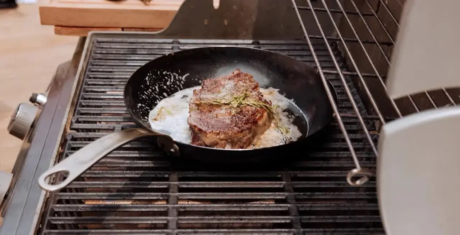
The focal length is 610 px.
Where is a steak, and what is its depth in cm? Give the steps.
Location: (229, 112)
Endpoints: (190, 127), (269, 101)
Size in the image = √((269 - 190)² + (127 - 101)²) = 83 px
True size ≈ 10.5 cm
Depth = focal length × true size / size in the image = 610 × 10.5 / 83 = 77.2 cm
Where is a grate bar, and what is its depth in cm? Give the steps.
Location: (206, 220)
Endpoints: (52, 220), (379, 218)
Size in the image = √((379 - 52)² + (220 - 218)²) = 327 px
True size ≈ 35.3 cm
Depth = focal length × true size / size in the image = 610 × 35.3 / 327 = 65.9 cm
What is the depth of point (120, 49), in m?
0.961
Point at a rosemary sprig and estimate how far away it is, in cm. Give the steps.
Location: (253, 103)
Endpoints: (195, 102), (288, 128)
Size in the image = √((288 - 195)² + (128 - 102)²) = 97 px
True size ≈ 12.4 cm
Depth = focal length × true size / size in the image = 610 × 12.4 / 97 = 78.0 cm
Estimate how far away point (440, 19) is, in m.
0.492
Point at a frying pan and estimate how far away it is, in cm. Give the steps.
Location: (190, 76)
Endpoints: (38, 179), (326, 80)
Size in the image = √((326 - 38)² + (179 - 80)²) = 305 px
True size ≈ 42.3 cm
Depth = focal length × true size / size in the image = 610 × 42.3 / 305 = 84.6 cm
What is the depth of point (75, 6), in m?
1.019
